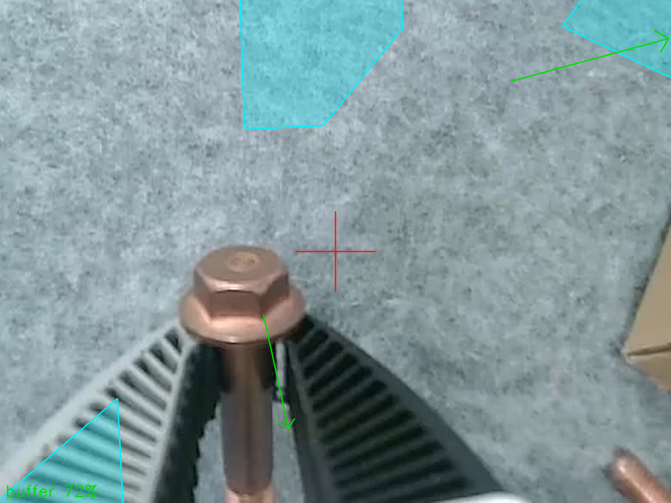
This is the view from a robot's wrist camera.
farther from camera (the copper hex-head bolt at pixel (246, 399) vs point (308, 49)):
Point (308, 49).
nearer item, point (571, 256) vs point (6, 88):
Point (6, 88).
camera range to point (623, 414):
7.1 inches.
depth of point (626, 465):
6.8 inches.
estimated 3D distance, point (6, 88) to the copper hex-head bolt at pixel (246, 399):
4.2 inches.
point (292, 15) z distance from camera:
7.6 inches.
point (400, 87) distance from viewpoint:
7.7 inches.
